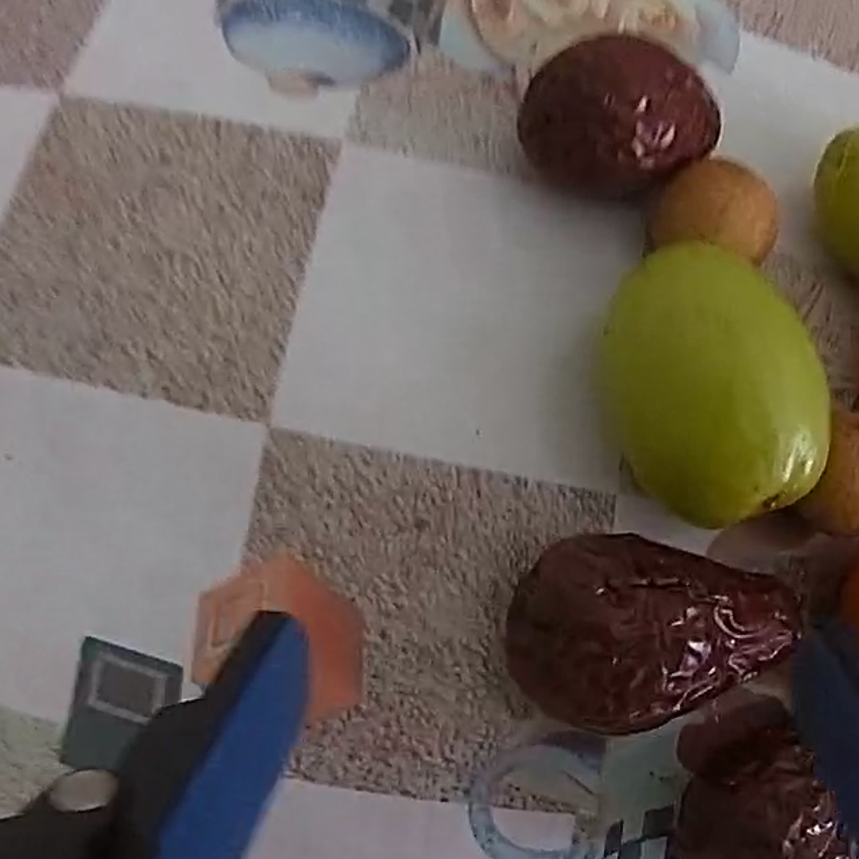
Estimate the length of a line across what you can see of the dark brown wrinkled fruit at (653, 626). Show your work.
Real size ≈ 3.2 cm
Edge pixels: (620, 735), (677, 549)
Size in pixels = sqrt((677 - 620)^2 + (735 - 549)^2) = 195 px
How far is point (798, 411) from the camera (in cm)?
13.4
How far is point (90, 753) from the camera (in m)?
0.122
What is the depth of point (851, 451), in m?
0.151
